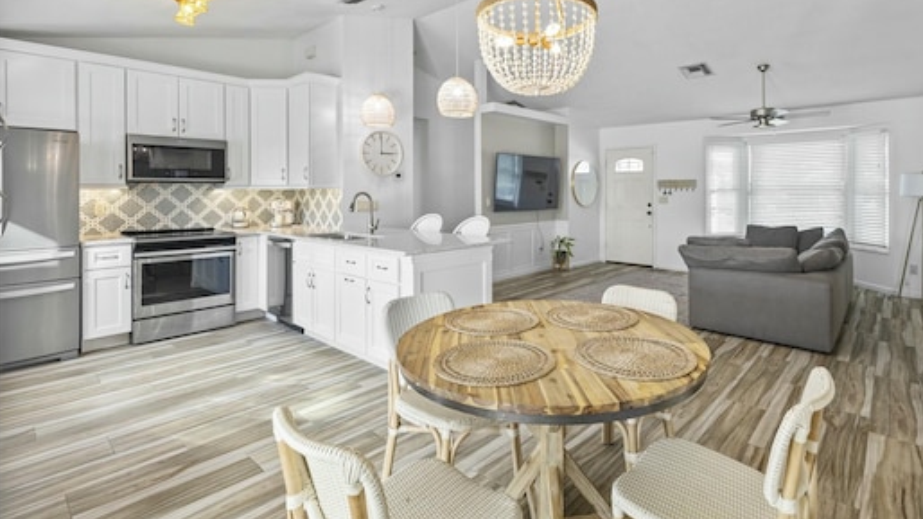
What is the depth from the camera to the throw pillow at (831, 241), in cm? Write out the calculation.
Edge pixels: (808, 250), (848, 250)
Real size across the line of sight ≈ 38.1 cm
Apparent size = 848 − 808 = 40 px
Focal length ≈ 500 px
Depth = focal length × real size / apparent size = 500 × 38.1 / 40 = 476.2 cm
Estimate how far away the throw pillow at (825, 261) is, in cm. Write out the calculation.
Edge pixels: (798, 261), (845, 257)
Real size across the line of sight ≈ 38.7 cm
Apparent size = √((845 − 798)² + (261 − 257)²) = 47 px
Depth = focal length × real size / apparent size = 500 × 38.7 / 47 = 411.7 cm
